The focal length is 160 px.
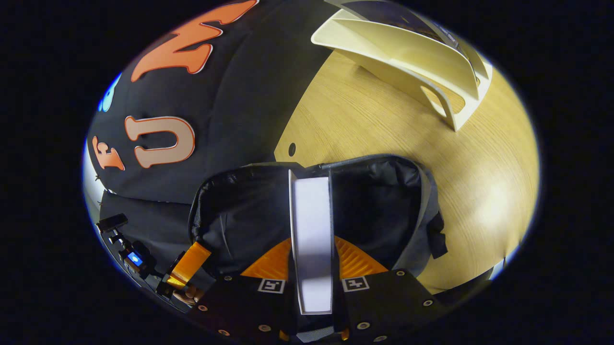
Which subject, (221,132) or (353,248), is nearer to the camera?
(353,248)

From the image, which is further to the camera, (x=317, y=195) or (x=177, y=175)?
(x=177, y=175)

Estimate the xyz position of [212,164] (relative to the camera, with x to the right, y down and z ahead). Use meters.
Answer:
(-0.436, -0.064, 0.602)

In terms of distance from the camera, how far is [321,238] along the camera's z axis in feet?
0.379

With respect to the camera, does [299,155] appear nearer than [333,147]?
No

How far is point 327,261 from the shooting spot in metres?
0.109

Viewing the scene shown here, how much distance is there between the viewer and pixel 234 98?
1.309 feet

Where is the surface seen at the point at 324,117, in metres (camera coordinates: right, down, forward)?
(0.047, -0.196, 0.418)

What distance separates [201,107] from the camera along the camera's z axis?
0.357 meters

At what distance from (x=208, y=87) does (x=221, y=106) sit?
0.318 feet

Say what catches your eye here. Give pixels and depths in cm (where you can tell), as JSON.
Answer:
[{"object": "bookshelf", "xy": [412, 57]}, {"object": "table", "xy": [374, 129], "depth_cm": 28.0}, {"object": "bag", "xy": [383, 201]}]

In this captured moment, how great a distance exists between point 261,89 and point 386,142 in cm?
43.2

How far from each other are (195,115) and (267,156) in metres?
0.451

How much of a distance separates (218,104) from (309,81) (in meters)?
0.341

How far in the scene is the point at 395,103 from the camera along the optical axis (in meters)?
0.231

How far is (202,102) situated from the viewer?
344 millimetres

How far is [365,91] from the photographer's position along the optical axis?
28.9 cm

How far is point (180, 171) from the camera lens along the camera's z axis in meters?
0.516
